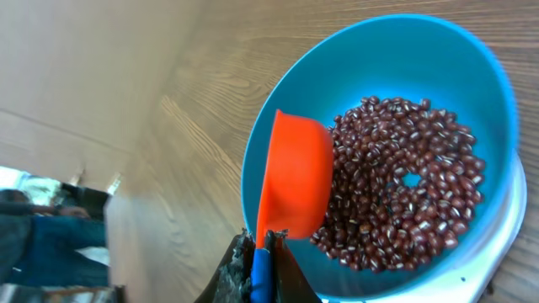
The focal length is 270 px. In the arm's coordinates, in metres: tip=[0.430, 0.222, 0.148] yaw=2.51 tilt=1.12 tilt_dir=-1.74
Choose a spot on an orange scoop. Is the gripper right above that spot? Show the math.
Orange scoop: at (296, 188)
Spot straight below the gripper: (379, 271)
Error right in the image ≈ 0.002 m
Error up in the image ≈ 0.028 m
Image right, in the arm's axes = (cos(yaw), sin(yaw)) = (cos(2.51), sin(2.51)) = (-0.807, 0.590)
Image up, in the arm's axes = (-sin(yaw), cos(yaw)) = (-0.590, -0.807)
Move = error right × image right + error up × image up = 0.002 × (-0.807, 0.590) + 0.028 × (-0.590, -0.807) = (-0.018, -0.021) m
Goal = tip + move = (0.430, 0.222) + (-0.018, -0.021) = (0.412, 0.201) m
Distance to move = √((-0.018)² + (-0.021)²) = 0.028 m
Lined up (within 0.02 m)? 0.028 ≥ 0.02, so no
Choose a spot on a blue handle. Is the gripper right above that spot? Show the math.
Blue handle: at (261, 272)
Spot straight below the gripper: (379, 271)
Error right in the image ≈ 0.016 m (as if seen from straight overhead; perspective puts the point's pixel left of the landing spot)
Error up in the image ≈ -0.009 m
Image right, in the arm's axes = (cos(yaw), sin(yaw)) = (cos(2.51), sin(2.51)) = (-0.807, 0.590)
Image up, in the arm's axes = (-sin(yaw), cos(yaw)) = (-0.590, -0.807)
Move = error right × image right + error up × image up = 0.016 × (-0.807, 0.590) + (-0.009) × (-0.590, -0.807) = (-0.008, 0.017) m
Goal = tip + move = (0.430, 0.222) + (-0.008, 0.017) = (0.422, 0.239) m
Distance to move = √((-0.008)² + 0.017²) = 0.019 m
Lined up (within 0.02 m)? 0.019 < 0.02, so yes
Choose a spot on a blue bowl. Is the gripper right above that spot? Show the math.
Blue bowl: at (408, 55)
Spot straight below the gripper: (379, 271)
Error right in the image ≈ 0.050 m
Error up in the image ≈ 0.125 m
Image right, in the arm's axes = (cos(yaw), sin(yaw)) = (cos(2.51), sin(2.51)) = (-0.807, 0.590)
Image up, in the arm's axes = (-sin(yaw), cos(yaw)) = (-0.590, -0.807)
Move = error right × image right + error up × image up = 0.050 × (-0.807, 0.590) + 0.125 × (-0.590, -0.807) = (-0.114, -0.071) m
Goal = tip + move = (0.430, 0.222) + (-0.114, -0.071) = (0.316, 0.151) m
Distance to move = √((-0.114)² + (-0.071)²) = 0.134 m
Lined up (within 0.02 m)? 0.134 ≥ 0.02, so no
